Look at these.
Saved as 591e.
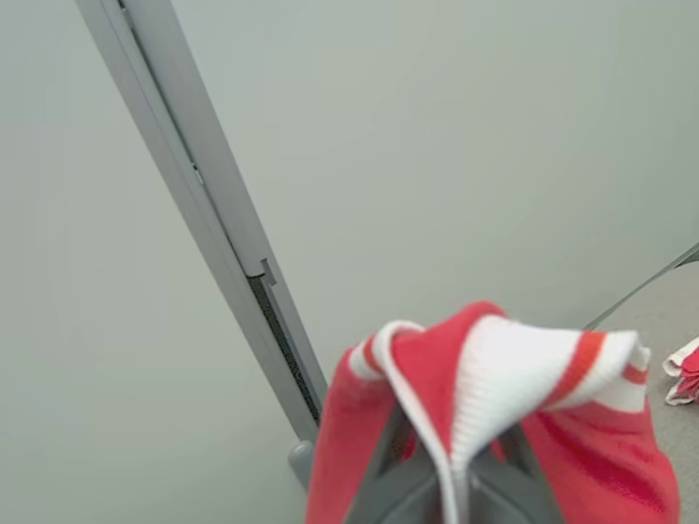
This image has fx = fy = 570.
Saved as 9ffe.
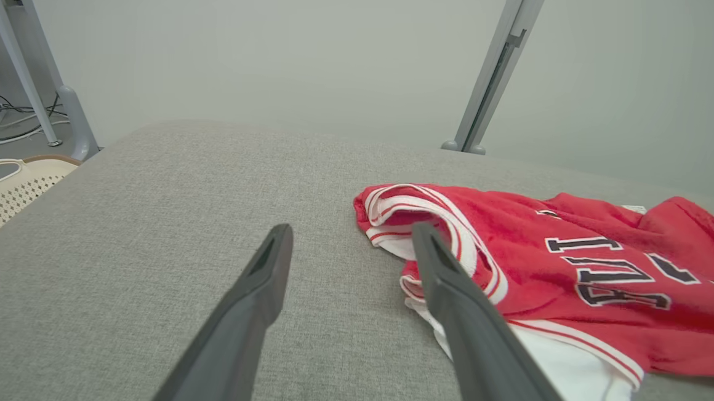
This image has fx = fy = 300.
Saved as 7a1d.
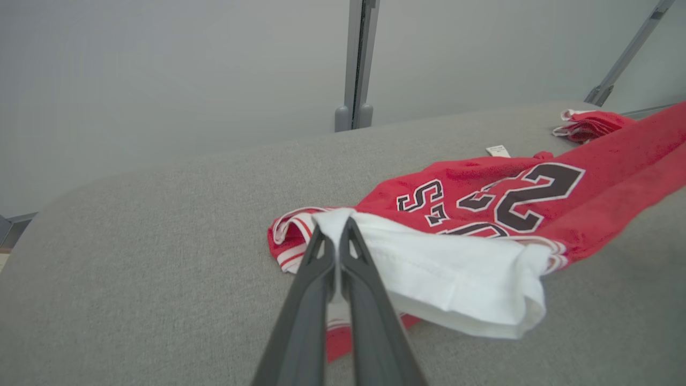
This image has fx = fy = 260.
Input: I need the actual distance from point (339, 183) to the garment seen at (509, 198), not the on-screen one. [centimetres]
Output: 19.2
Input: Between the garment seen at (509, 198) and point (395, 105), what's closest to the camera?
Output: garment seen at (509, 198)
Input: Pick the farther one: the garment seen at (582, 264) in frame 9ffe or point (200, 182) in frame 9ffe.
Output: point (200, 182) in frame 9ffe
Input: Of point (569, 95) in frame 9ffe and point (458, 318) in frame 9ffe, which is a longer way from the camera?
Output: point (569, 95) in frame 9ffe
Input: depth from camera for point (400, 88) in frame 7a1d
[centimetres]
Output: 74.6
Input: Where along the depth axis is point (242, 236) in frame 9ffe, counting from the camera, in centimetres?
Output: 24.6
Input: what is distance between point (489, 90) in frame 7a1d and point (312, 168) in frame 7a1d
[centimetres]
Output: 77.2
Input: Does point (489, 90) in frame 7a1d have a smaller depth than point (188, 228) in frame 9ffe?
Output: No
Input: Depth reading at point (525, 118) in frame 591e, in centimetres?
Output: 80.8
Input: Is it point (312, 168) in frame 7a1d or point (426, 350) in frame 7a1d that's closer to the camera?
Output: point (426, 350) in frame 7a1d
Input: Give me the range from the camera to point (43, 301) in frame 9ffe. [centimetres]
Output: 19.0
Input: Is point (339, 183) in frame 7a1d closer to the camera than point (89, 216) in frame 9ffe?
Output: No
